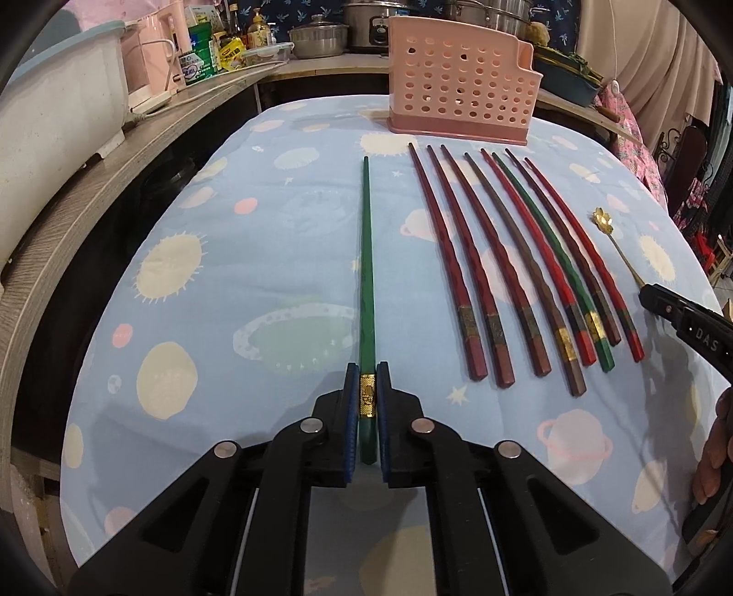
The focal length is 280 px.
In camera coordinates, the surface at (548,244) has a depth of 17.8 cm.
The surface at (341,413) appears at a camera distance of 8.2 cm.
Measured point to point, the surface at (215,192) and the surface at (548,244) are 28.6 cm apart.
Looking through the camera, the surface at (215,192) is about 22.1 cm away.
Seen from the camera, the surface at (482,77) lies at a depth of 21.9 cm.
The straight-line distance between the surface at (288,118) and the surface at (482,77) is 26.3 cm.
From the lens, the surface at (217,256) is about 17.3 cm away.
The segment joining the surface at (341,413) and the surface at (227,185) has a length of 23.6 cm.
